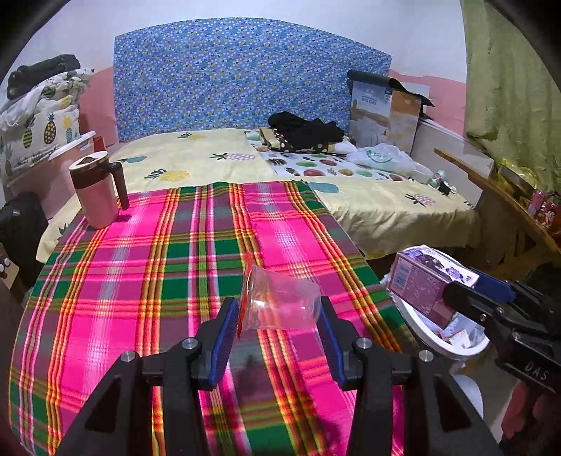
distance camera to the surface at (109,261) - 0.26 m
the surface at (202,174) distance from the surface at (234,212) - 0.41 m
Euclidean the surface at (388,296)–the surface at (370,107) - 1.30 m
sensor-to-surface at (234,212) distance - 0.40 m
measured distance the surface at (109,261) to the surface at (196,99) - 1.25 m
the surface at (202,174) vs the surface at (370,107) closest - the surface at (202,174)
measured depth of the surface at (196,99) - 1.05 m
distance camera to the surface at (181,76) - 0.92 m
